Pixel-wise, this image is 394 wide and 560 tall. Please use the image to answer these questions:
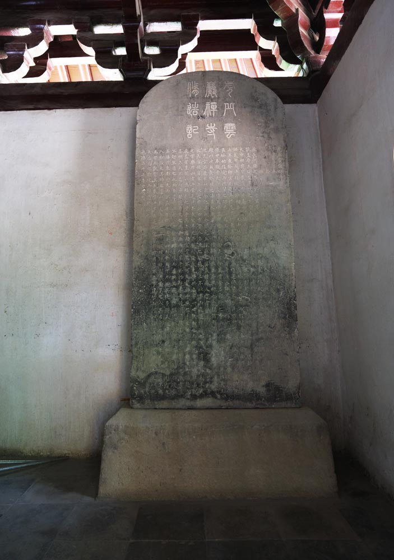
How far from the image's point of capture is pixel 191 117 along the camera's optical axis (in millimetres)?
2441

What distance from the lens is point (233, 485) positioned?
5.89 feet

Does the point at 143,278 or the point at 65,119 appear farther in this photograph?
the point at 65,119

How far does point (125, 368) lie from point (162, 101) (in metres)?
1.85

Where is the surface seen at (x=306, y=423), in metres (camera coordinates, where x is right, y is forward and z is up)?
(0.56, 1.85, -0.74)

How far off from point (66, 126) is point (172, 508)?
2.63m

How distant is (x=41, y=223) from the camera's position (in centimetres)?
258

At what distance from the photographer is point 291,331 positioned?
213 centimetres

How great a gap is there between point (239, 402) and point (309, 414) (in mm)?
385

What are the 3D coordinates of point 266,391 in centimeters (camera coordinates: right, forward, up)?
(40, 207, -64)

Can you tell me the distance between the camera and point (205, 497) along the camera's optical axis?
5.84 feet

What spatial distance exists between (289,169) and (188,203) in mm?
885

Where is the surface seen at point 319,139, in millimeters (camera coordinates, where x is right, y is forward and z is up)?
(913, 2682, 1053)

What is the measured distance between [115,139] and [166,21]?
43.1 inches

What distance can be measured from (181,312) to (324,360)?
102cm

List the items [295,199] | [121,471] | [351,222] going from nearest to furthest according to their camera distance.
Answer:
[121,471], [351,222], [295,199]

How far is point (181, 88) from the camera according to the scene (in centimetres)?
250

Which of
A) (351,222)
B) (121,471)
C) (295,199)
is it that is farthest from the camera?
(295,199)

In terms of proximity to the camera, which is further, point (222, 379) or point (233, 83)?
point (233, 83)

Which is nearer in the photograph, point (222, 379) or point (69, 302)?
point (222, 379)

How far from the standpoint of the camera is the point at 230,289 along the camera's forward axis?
2191 millimetres

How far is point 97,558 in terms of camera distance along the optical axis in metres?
1.34

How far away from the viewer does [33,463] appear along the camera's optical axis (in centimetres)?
220
